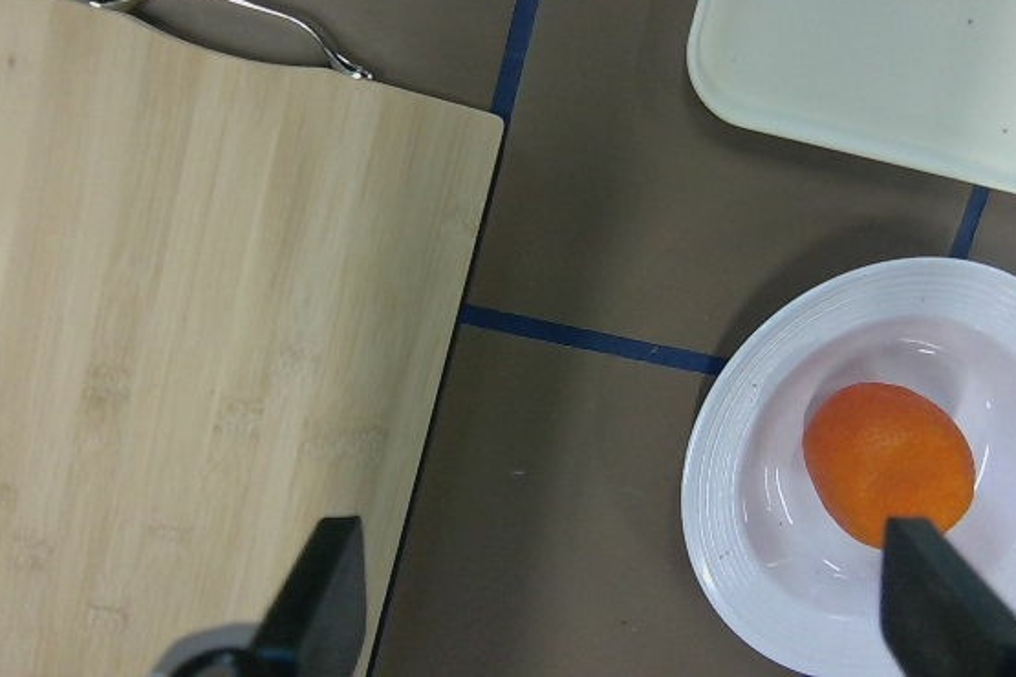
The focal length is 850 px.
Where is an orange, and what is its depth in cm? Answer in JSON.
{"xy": [886, 456], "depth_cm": 38.0}
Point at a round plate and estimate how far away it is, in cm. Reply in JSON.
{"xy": [956, 330], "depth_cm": 42.2}
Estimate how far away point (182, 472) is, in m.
0.394
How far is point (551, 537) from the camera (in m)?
0.438
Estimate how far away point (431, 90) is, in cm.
38.8
